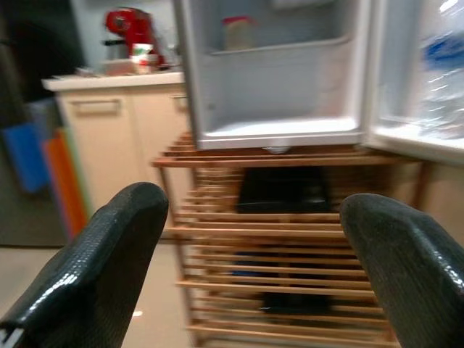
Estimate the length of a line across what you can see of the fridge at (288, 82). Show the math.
Real size ≈ 44.5 cm
Edge pixels: (186, 82), (423, 82)
Size in the image = 423 - 186 = 237 px
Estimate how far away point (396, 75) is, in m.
0.481
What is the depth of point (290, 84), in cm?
80.5
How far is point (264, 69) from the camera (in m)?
0.796
